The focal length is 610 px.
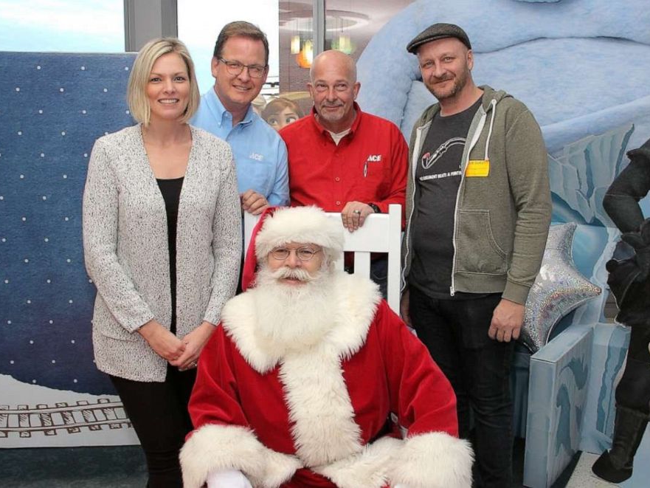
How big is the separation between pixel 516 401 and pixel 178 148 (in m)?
1.82

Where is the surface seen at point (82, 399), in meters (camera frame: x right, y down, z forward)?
(-1.02, 0.65, 2.59)

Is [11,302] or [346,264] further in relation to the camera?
[11,302]

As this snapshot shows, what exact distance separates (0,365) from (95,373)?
0.38 m

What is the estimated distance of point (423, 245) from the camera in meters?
1.97

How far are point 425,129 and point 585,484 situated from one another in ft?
5.18

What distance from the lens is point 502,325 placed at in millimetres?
1849

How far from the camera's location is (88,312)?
253 centimetres

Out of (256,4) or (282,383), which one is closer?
(282,383)

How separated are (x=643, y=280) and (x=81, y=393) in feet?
7.70

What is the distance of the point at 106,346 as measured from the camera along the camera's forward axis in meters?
1.60

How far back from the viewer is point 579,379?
2477 millimetres

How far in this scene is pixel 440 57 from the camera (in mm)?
1882

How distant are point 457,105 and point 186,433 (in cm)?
127

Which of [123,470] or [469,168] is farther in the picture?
[123,470]

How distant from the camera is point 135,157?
155 centimetres

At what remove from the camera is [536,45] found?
2.69 metres

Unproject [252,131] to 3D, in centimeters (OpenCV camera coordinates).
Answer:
(-24, -37, 203)

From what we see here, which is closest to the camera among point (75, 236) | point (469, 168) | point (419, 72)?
point (469, 168)

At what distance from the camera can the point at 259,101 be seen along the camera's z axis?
3.22 m

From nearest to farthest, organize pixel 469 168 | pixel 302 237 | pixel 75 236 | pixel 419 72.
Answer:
pixel 302 237 < pixel 469 168 < pixel 75 236 < pixel 419 72

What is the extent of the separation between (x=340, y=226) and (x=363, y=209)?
26 cm

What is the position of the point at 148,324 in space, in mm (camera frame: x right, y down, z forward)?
(-447, 204, 1553)
